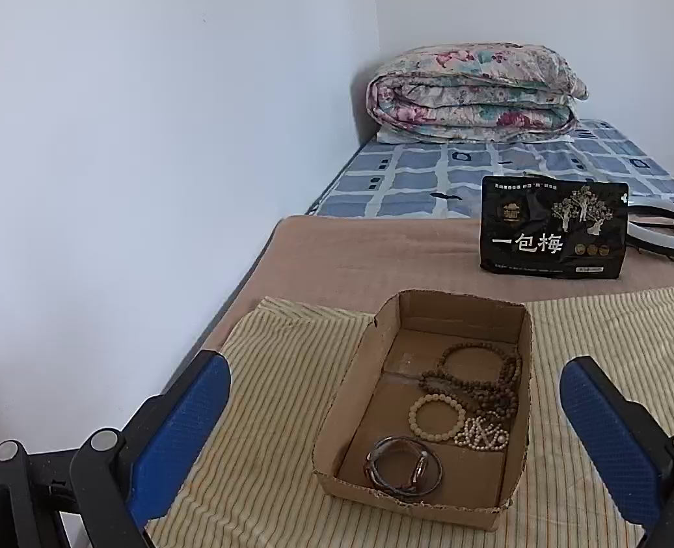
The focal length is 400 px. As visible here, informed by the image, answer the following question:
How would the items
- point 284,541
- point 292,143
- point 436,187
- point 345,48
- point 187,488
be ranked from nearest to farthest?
point 284,541, point 187,488, point 292,143, point 436,187, point 345,48

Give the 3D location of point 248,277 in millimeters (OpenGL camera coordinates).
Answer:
(-159, -7, -707)

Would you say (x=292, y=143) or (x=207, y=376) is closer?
(x=207, y=376)

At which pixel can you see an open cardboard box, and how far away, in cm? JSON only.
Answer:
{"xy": [354, 392], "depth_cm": 40.1}

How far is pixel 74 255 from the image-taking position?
35.9 centimetres

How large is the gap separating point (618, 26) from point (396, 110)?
3.670 ft

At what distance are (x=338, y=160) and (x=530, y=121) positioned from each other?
0.644m

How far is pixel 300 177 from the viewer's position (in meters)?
0.897

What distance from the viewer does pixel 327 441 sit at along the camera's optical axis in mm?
345

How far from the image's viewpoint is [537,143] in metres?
1.156

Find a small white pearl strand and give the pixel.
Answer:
(481,435)

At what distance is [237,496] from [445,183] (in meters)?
0.824

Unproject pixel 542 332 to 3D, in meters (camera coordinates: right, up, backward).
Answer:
(0.261, -0.079, -0.465)

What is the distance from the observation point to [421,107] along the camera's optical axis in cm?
120.1

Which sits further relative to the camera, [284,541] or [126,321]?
[126,321]

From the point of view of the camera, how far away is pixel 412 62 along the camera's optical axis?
113.3 centimetres

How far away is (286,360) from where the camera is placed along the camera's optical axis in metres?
0.496

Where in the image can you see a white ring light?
(673, 233)

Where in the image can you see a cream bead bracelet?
(437, 413)

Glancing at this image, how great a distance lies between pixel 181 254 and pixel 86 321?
18.7 centimetres

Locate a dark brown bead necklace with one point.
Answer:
(481, 376)

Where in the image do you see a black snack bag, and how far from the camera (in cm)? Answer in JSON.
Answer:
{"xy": [554, 236], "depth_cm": 53.8}

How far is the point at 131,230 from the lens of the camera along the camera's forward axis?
44.0 cm
